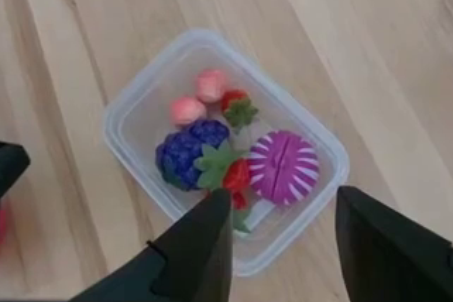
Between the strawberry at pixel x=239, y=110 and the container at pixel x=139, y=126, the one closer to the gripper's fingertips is the strawberry.
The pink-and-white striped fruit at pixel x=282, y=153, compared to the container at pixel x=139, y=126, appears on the right side in the image.
